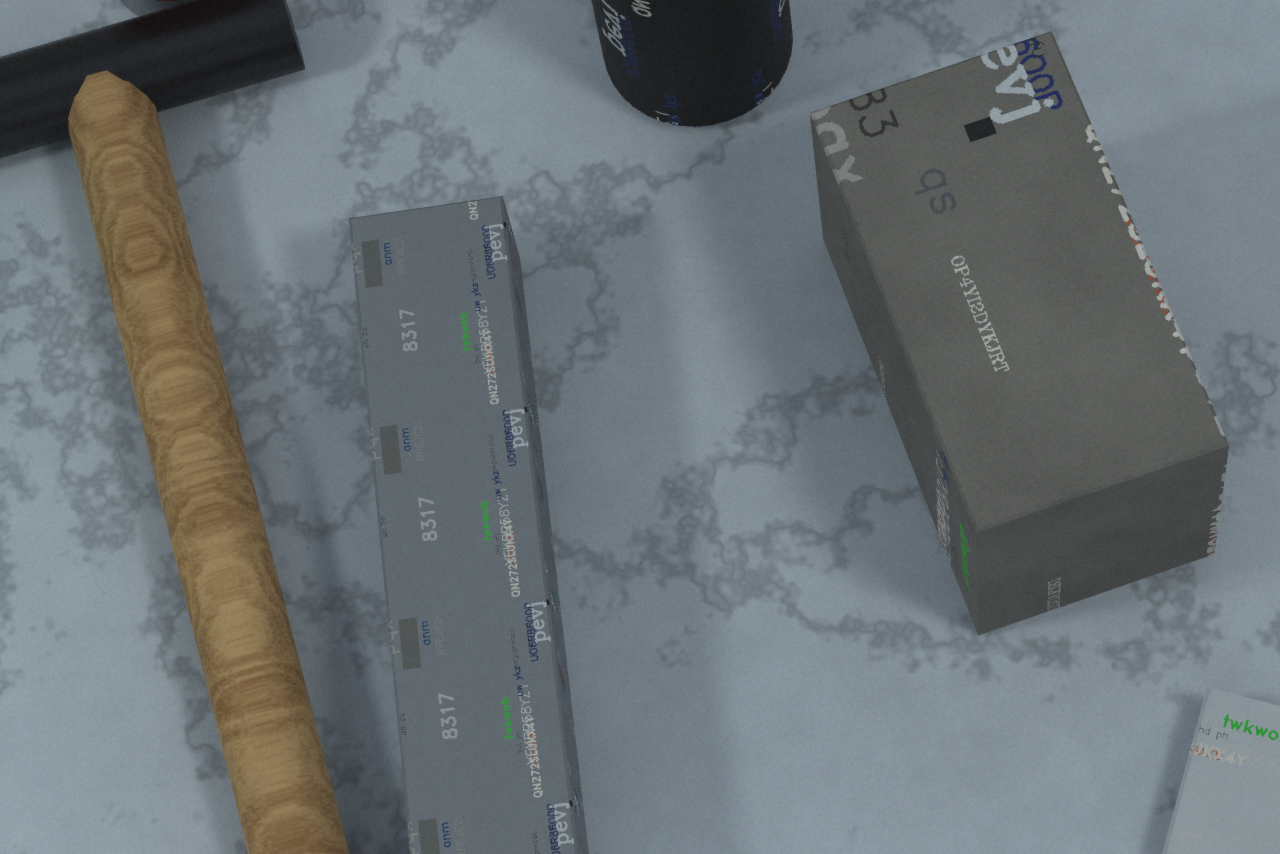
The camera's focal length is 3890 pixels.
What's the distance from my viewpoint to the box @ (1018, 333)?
~96.1cm
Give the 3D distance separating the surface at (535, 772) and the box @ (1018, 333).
~16.2cm
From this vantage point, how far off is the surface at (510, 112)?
~108.4cm
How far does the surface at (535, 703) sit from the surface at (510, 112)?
~19.2cm
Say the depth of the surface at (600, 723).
~101.3cm
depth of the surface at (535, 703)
~97.3cm
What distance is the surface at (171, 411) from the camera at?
~103.0cm
